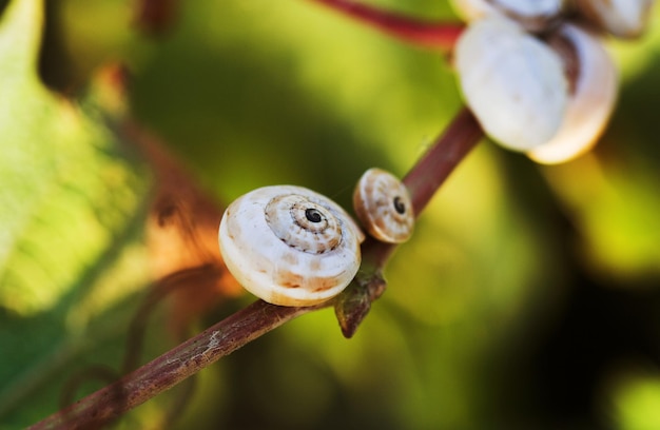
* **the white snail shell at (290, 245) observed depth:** 0.101 m
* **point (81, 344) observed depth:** 0.146 m
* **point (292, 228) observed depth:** 0.101 m
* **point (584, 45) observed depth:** 0.139 m
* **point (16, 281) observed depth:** 0.140 m
